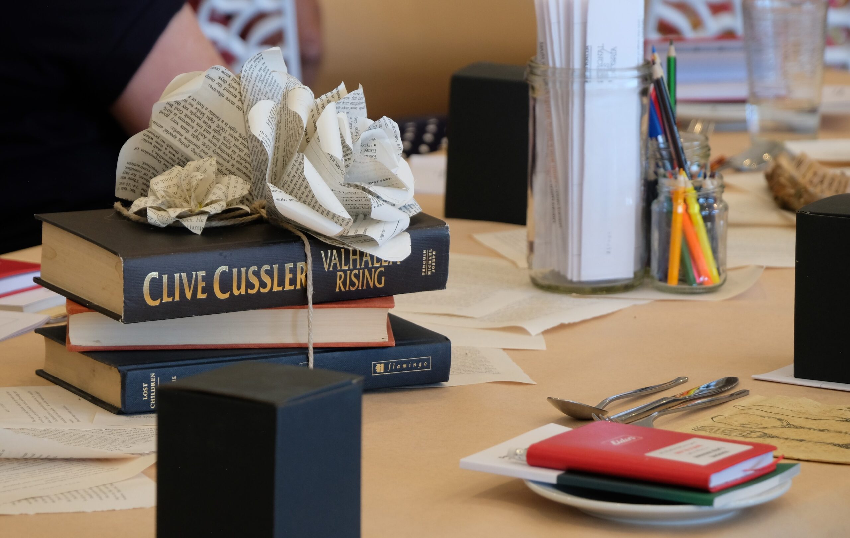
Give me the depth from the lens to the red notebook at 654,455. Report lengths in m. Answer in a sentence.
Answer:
The depth is 0.901m.
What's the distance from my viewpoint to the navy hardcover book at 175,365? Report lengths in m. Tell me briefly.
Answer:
Maybe 1.065m.
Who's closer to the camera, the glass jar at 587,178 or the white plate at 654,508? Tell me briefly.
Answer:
The white plate, I think.
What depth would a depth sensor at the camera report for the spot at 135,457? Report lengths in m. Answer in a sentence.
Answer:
It's about 1.001m away.
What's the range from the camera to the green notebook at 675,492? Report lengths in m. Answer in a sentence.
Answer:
It's 0.881m away.
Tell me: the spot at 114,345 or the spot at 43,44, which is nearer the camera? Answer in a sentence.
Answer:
The nearer one is the spot at 114,345.
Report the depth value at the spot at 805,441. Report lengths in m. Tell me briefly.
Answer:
About 1.022m from the camera.
